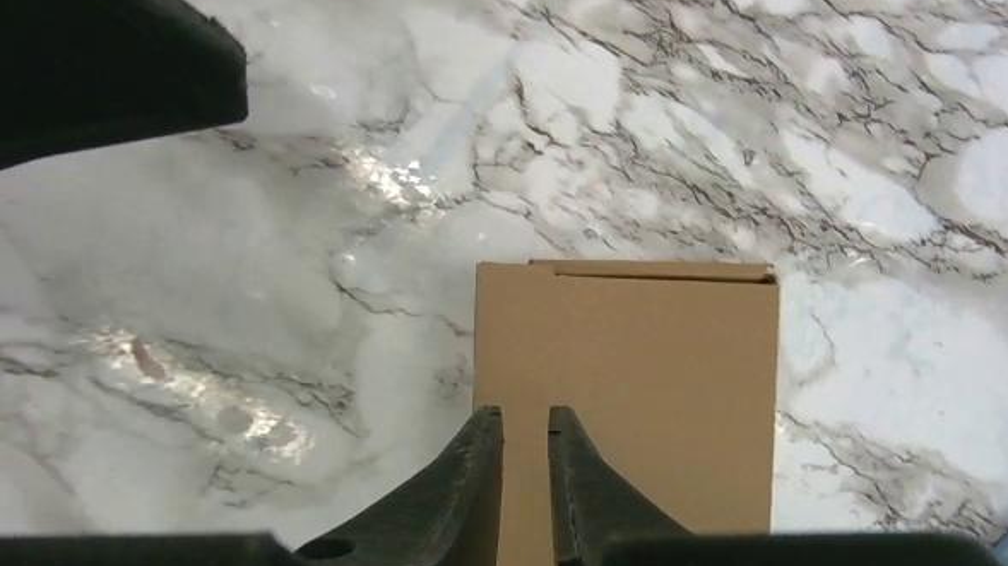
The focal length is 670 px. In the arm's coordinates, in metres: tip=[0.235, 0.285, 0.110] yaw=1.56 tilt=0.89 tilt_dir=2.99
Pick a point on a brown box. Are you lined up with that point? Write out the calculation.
Brown box: pixel (656, 349)
Spot straight below the gripper: (499, 397)
Offset right in the image ~ 0.050 m
Offset up in the image ~ 0.015 m
Image right, in the arm's axes = (cos(yaw), sin(yaw)) = (cos(1.56), sin(1.56)) = (0.011, 1.000)
Image up, in the arm's axes = (-sin(yaw), cos(yaw)) = (-1.000, 0.011)
Move = offset right * image right + offset up * image up = 0.050 * (0.011, 1.000) + 0.015 * (-1.000, 0.011) = (-0.014, 0.050) m
Goal = tip + move = (0.235, 0.285) + (-0.014, 0.050) = (0.221, 0.335) m
Length of the move = sqrt((-0.014)**2 + 0.050**2) = 0.052 m
Lined up (within 0.02 m)? 0.052 >= 0.02, so no
